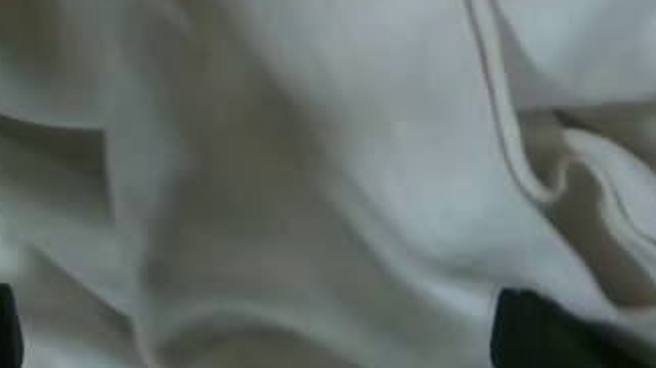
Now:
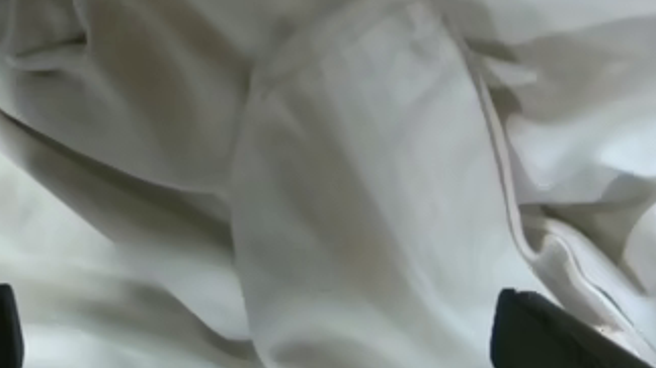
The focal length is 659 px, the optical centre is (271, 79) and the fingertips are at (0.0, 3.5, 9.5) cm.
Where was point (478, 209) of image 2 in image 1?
[452, 120]
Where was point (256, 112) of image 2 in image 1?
[121, 2]
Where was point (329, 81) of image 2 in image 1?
out of view
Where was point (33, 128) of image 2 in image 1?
out of view
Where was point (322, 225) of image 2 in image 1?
[228, 159]
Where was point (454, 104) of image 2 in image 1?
out of view
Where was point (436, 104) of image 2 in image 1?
out of view
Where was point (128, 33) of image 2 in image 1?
out of view
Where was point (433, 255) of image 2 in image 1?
[386, 194]
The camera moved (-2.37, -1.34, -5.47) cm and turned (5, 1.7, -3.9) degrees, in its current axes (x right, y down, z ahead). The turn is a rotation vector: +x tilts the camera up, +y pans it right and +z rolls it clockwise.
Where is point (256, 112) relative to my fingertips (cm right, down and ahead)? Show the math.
Match in image 1: (121, 2)
Lens distortion: small
With the camera's turn undone = (121, 2) rotated by (-5, -1.7, 3.9) degrees = (105, 49)
Disparity in x = 105 - 256 = -151 px
Pixels from centre = 105 - 271 = -166 px
Depth = (focal length * move right - pixels from centre * move ahead) / disparity = (659 * (-2.37) - (-166) * (-5.47)) / (-151) = (-1561.83 - 908.02) / (-151) = -2469.85 / (-151) = 16.4 cm
Right of the camera = (x - centre x) * depth / focal length = (256 - 271) * 16.4 / 659 = -0.4 cm
Down from the camera = (y - centre y) * depth / focal length = (112 - 79) * 16.4 / 659 = 0.8 cm
From the fingertips = (right, down, depth) - fingertips = (-0.4, 0.8, 16.4) - (0.0, 3.5, 9.5) = (-0.4, -2.7, 6.9) cm
Between the fingers? no
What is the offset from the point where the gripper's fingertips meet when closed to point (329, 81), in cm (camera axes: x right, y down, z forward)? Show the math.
Match in image 1: out of view, so can't triangulate
Estimated depth: about 16.5 cm
Right of the camera = (x - centre x) * depth / focal length = (329 - 271) * 16.5 / 659 = 1.5 cm
Down from the camera = (y - centre y) * depth / focal length = (81 - 79) * 16.5 / 659 = 0.1 cm
From the fingertips = (right, down, depth) - fingertips = (1.5, 0.1, 16.5) - (0.0, 3.5, 9.5) = (1.5, -3.4, 7.0) cm
Between the fingers? no
